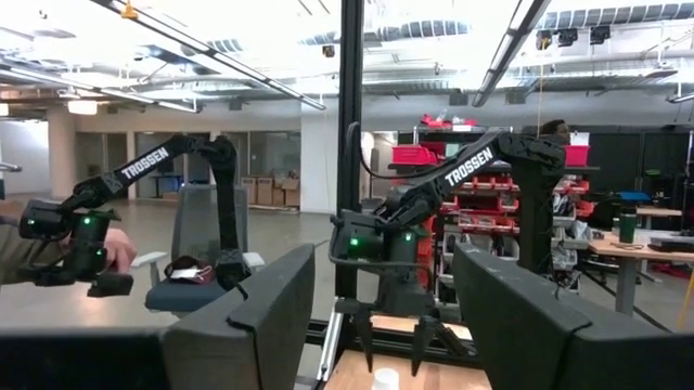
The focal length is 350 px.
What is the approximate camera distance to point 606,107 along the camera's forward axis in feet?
14.706

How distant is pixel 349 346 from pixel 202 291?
1.542 metres

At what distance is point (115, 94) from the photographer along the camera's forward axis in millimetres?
5203

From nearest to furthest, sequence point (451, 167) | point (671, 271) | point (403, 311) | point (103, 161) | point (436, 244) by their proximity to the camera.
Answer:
point (403, 311) < point (451, 167) < point (436, 244) < point (671, 271) < point (103, 161)

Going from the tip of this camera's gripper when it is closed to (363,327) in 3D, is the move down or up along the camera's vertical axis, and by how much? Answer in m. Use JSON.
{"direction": "down", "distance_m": 0.168}

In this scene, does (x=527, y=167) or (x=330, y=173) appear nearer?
(x=527, y=167)

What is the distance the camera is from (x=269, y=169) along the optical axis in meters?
5.643

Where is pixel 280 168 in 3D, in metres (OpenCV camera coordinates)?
(-1.097, -0.444, 5.637)

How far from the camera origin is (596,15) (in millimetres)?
3308

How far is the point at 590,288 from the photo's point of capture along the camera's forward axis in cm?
338.3

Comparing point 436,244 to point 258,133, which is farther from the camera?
point 258,133

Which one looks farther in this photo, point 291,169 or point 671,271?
point 291,169

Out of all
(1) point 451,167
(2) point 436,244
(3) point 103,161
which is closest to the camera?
(1) point 451,167

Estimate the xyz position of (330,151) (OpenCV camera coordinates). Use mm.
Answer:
(-295, -720, 5616)

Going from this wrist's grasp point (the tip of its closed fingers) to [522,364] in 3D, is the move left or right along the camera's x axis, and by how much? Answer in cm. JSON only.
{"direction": "right", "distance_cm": 2.5}

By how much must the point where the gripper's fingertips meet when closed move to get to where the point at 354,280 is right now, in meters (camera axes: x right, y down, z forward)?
(0.000, 0.145, 0.576)

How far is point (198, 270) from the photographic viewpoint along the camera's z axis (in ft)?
6.997

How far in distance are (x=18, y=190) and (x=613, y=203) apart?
7.474 metres

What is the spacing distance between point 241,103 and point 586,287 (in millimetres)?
5115

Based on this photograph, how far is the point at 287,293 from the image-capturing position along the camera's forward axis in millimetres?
76

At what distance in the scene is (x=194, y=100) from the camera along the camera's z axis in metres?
5.490

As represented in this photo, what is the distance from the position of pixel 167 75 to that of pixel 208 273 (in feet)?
13.922

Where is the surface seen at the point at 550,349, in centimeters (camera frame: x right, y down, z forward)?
(3.6, 2.7, 6.2)

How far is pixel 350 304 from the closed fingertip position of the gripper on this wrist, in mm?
409

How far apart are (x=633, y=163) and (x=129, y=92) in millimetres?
6809

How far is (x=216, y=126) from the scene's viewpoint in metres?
5.562

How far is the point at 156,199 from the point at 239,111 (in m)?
1.929
